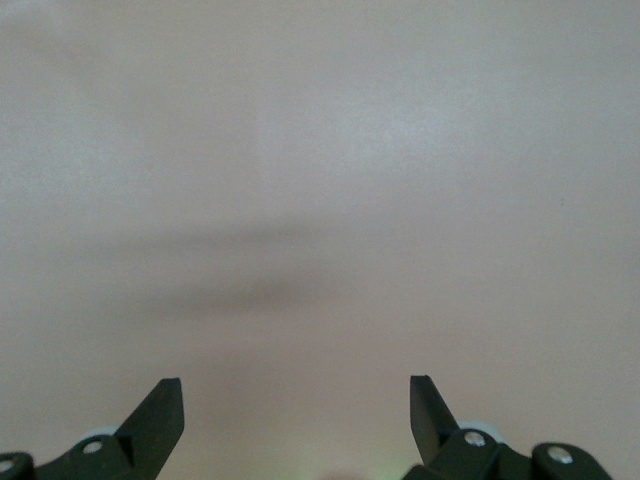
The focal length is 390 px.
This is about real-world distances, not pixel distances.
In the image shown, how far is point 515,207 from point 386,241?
211 mm

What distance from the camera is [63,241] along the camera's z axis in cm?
64.6

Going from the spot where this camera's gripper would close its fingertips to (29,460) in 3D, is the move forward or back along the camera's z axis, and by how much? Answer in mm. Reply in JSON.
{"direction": "back", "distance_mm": 64}

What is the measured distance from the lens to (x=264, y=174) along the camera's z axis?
615 millimetres

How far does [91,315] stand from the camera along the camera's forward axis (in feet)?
2.196

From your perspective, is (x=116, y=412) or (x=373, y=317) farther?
(x=116, y=412)

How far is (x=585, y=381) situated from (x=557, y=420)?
0.280 feet

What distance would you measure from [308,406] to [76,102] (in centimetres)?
63.4

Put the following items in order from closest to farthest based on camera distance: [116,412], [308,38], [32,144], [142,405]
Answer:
[142,405]
[308,38]
[32,144]
[116,412]

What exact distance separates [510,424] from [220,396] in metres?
0.519

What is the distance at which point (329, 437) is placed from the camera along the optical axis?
0.698 meters

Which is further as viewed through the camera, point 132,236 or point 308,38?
point 132,236

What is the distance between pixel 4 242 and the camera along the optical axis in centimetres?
64.9

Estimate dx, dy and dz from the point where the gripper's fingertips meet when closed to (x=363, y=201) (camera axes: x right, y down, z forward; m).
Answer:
(0.076, -0.124, 0.454)

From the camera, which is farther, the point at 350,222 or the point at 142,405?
the point at 350,222

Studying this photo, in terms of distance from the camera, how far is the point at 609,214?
24.00 inches

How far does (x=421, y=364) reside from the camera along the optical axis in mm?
666

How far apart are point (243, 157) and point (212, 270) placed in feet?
0.636

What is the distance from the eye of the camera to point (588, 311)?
25.19 inches

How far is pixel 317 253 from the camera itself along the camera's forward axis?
0.636 m

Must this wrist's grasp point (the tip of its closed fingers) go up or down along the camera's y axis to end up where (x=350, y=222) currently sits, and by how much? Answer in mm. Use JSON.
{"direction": "up", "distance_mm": 90}

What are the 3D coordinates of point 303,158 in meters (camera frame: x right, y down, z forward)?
(-0.030, -0.131, 0.609)

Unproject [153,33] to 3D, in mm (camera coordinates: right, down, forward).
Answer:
(-256, -316, 581)

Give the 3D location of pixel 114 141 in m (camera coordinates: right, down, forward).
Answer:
(-0.332, -0.160, 0.613)

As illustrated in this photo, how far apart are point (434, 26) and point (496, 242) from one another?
0.345 meters

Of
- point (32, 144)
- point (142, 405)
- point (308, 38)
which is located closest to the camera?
point (142, 405)

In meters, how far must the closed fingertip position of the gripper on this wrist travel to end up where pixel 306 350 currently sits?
0.521
